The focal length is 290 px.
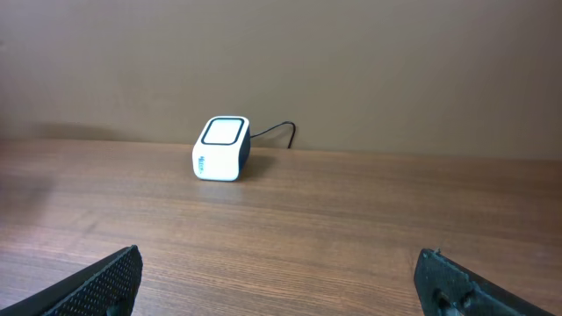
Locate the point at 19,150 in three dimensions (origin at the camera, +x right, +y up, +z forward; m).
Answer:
(-0.660, 0.016, 0.719)

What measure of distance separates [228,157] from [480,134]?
19.05 inches

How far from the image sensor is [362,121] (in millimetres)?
588

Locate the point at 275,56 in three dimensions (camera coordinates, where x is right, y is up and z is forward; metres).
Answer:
(-0.006, 0.201, 0.569)

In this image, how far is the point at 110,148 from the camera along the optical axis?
0.700 m

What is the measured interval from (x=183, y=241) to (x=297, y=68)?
38.3 centimetres

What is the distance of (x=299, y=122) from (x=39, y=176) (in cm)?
55.1

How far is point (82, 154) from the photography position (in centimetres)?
67.5

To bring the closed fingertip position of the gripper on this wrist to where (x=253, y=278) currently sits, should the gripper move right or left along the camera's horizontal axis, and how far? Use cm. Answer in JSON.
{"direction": "left", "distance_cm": 2.8}

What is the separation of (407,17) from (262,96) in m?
0.308

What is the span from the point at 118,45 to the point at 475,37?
0.714 metres

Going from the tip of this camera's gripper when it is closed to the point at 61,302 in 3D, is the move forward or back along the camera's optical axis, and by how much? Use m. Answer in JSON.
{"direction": "back", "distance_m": 0.034}

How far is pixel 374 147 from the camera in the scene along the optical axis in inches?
23.86

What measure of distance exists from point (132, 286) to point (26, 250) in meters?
0.421

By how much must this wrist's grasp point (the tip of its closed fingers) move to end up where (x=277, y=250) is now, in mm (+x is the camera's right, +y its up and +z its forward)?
(-2, -83, 264)

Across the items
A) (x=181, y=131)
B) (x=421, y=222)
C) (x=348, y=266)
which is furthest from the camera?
(x=181, y=131)

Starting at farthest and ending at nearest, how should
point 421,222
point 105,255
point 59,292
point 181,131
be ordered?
point 181,131 → point 421,222 → point 105,255 → point 59,292

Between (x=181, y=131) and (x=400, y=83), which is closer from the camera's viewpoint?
(x=400, y=83)

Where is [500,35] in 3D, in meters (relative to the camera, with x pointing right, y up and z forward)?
(0.373, 0.203, 0.472)

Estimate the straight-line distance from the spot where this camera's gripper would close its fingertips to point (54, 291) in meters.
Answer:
0.059

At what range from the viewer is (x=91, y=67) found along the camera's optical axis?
674mm

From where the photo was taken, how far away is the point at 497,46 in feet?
1.574

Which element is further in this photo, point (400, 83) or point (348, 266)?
point (400, 83)

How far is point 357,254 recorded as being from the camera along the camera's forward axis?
1.131ft

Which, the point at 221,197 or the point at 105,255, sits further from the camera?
the point at 221,197

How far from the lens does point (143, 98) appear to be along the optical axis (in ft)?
2.230

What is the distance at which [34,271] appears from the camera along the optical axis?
0.345m
